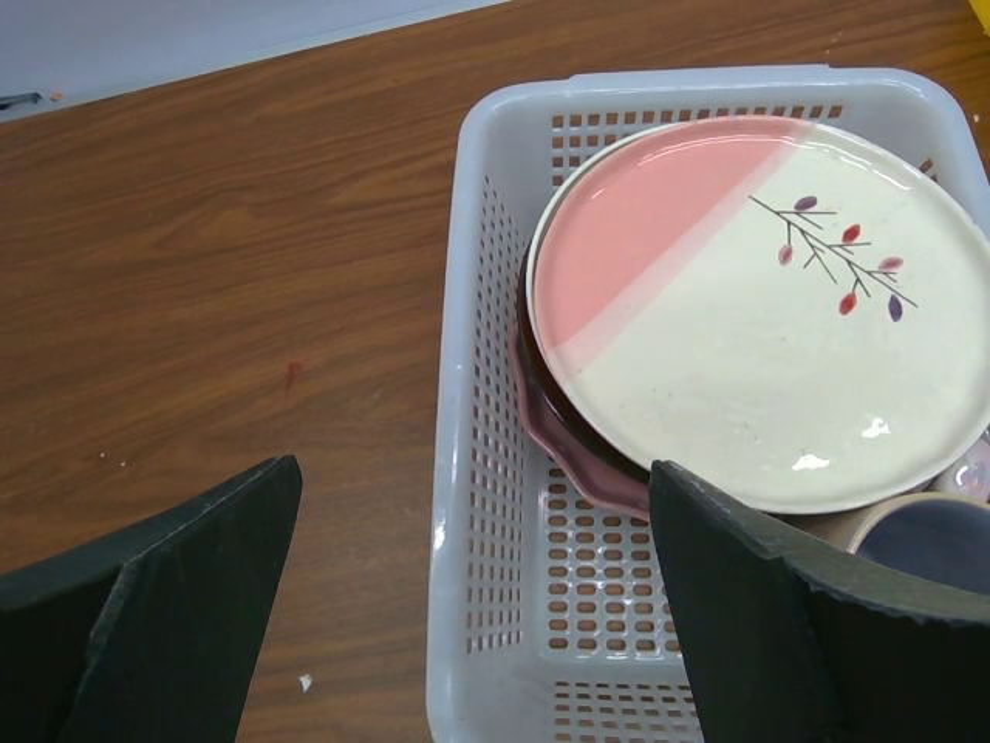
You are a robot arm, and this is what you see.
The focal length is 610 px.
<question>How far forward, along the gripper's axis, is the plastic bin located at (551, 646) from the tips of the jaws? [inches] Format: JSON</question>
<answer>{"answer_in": 1.1}</answer>
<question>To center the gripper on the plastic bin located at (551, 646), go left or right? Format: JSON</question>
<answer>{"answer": "right"}</answer>
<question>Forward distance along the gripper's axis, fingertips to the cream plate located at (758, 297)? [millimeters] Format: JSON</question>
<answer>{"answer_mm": 133}</answer>
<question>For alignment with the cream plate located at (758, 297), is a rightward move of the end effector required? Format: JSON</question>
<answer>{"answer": true}</answer>
